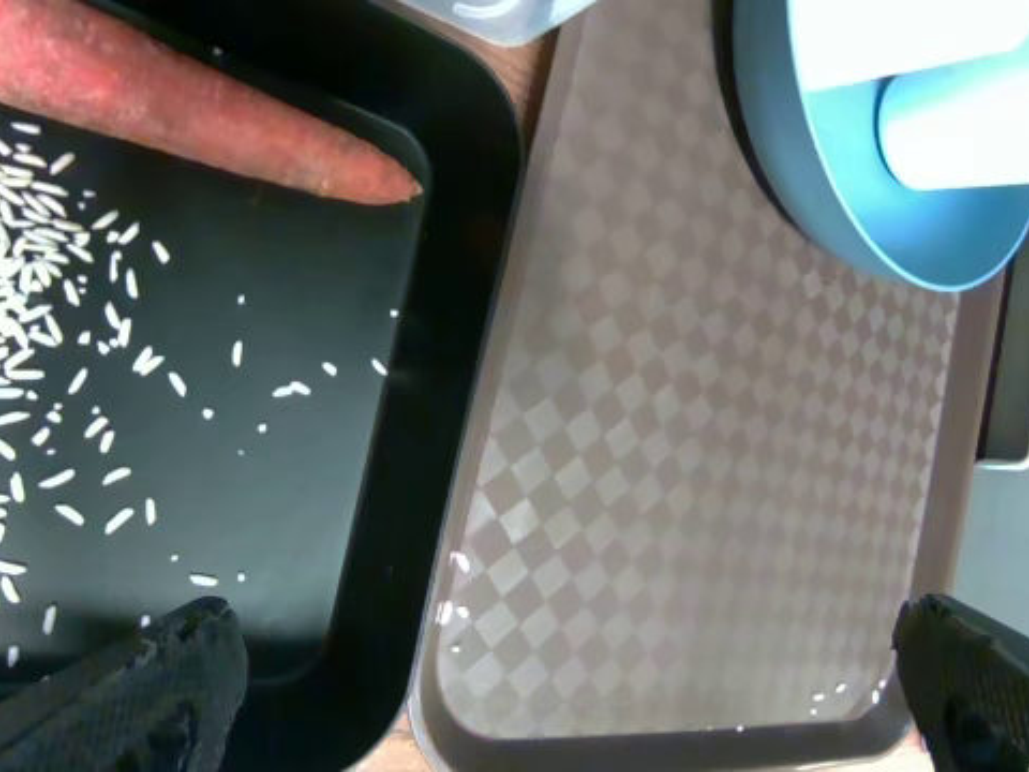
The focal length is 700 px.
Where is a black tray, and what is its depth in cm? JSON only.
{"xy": [307, 513], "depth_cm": 19.4}
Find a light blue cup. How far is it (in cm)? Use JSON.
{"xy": [935, 239], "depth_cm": 32.7}
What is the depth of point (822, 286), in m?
0.317
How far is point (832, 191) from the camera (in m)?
0.246
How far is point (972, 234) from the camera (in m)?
0.327
